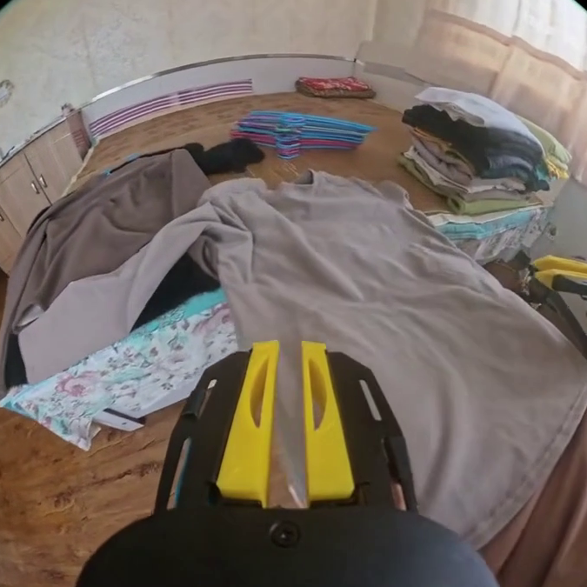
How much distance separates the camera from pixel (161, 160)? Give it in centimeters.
62.7 centimeters.
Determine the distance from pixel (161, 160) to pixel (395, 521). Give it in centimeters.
85.5 centimeters.
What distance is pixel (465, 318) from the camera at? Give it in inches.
10.8 inches.
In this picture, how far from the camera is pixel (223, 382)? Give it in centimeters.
8.9 centimeters.
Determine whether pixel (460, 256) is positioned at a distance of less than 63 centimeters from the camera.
Yes.
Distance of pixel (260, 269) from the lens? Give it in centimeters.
36.0 centimeters.
